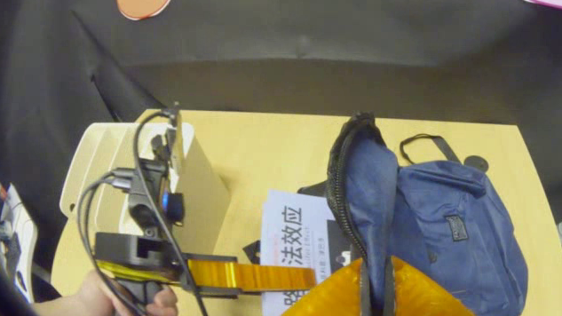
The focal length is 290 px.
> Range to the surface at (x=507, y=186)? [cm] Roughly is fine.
Approximately 45 centimetres.
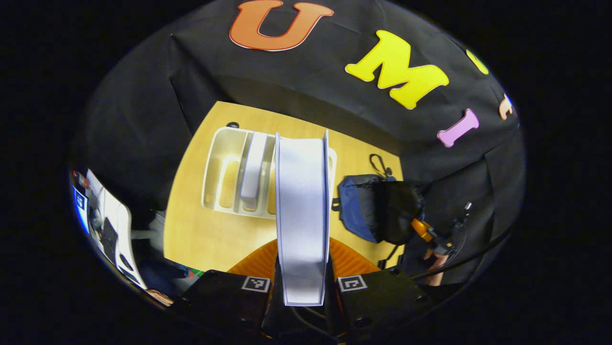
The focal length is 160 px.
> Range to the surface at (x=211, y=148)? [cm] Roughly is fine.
Approximately 35 centimetres.
